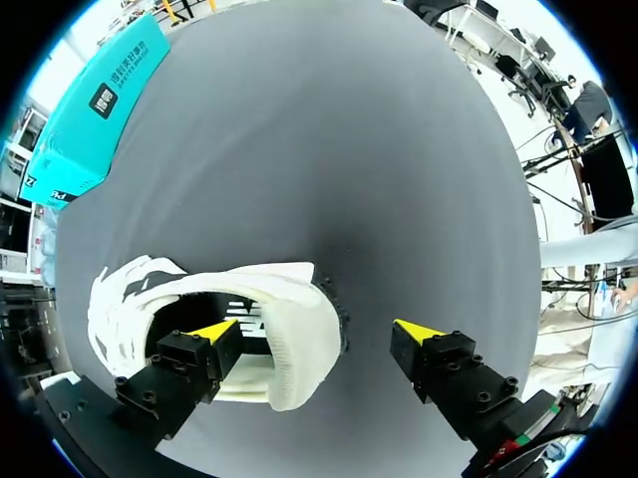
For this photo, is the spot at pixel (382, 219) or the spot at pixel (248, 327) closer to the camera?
the spot at pixel (248, 327)
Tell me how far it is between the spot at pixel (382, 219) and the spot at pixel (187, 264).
about 19.7 centimetres
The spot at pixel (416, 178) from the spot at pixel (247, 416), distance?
about 31.7 centimetres
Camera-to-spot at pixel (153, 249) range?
about 18.5 centimetres
